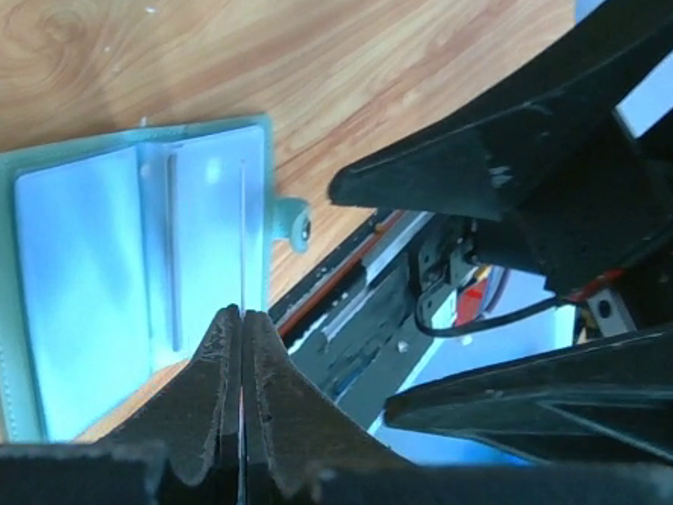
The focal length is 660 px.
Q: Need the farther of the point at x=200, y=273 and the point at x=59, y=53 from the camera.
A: The point at x=200, y=273.
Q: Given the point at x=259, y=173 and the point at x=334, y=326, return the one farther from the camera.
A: The point at x=334, y=326.
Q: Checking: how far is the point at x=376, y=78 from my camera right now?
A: 15.1 in.
